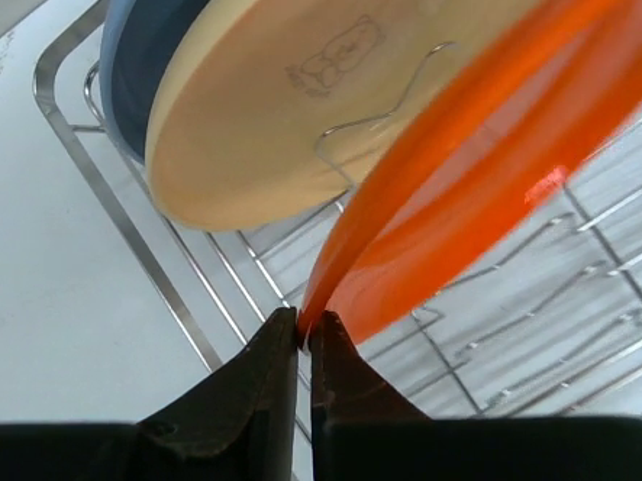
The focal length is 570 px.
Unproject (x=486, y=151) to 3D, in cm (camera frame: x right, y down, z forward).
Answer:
(5.4, -2.9, 18.7)

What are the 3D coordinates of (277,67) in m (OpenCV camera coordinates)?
(-0.017, -0.066, 0.218)

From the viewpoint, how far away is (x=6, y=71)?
16.32 inches

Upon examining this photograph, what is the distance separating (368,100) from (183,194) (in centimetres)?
10.4

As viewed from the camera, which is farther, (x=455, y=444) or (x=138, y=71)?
(x=138, y=71)

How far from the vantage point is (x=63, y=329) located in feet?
1.364

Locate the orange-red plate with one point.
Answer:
(525, 151)

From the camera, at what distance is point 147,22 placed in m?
0.178

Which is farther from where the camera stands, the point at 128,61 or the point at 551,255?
the point at 551,255

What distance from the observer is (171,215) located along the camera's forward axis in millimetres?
236

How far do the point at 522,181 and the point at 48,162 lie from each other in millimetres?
342

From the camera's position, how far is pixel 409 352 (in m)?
0.354

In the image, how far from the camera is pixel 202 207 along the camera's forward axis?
10.09 inches

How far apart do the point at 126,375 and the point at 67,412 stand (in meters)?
0.061

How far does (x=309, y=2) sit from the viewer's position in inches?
7.48

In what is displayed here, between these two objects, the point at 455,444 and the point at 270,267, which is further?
the point at 270,267

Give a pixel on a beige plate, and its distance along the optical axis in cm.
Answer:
(336, 64), 24.3 cm

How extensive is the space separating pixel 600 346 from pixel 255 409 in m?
0.303

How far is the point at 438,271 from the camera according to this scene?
0.698ft
